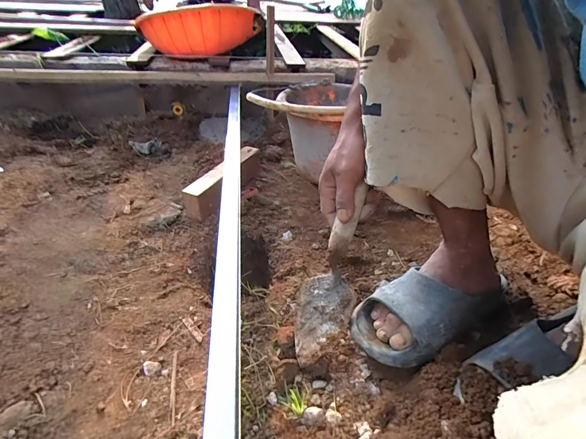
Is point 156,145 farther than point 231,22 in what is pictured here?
No

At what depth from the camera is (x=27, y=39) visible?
1067 mm

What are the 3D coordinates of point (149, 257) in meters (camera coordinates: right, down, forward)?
(-0.264, 0.070, 0.626)

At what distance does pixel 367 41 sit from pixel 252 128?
2.591ft

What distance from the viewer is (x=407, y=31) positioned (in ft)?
1.080

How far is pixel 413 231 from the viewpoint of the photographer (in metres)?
0.690

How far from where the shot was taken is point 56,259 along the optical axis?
58.2cm

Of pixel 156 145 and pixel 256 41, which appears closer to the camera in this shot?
pixel 156 145

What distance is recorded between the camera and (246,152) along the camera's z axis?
823 millimetres

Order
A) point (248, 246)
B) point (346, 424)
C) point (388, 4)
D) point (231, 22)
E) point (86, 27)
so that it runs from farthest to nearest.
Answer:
point (86, 27)
point (231, 22)
point (248, 246)
point (346, 424)
point (388, 4)

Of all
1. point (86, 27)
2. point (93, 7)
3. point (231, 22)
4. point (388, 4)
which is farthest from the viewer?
point (93, 7)

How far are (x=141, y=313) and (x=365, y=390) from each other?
13.90 inches

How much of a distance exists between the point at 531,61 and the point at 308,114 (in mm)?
416

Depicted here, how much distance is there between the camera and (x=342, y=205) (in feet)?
1.434

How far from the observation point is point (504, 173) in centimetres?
37.2

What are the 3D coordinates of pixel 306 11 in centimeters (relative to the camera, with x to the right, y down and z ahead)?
(8.5, -129.7, 210.8)

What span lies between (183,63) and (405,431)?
1.076 m

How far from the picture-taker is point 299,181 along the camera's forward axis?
84.2 cm

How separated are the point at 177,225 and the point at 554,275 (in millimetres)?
680

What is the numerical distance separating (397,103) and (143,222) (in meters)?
0.528

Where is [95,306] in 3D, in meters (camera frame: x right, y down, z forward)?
(-0.310, 0.136, 0.532)

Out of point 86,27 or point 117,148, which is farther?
point 86,27

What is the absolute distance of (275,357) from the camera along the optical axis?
0.462 m
